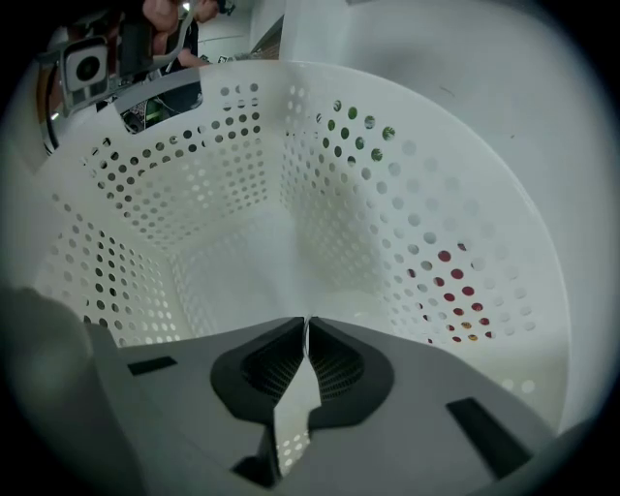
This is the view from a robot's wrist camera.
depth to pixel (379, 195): 3.8 in
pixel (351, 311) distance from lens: 7.6 in
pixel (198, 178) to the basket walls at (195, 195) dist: 0.9 in
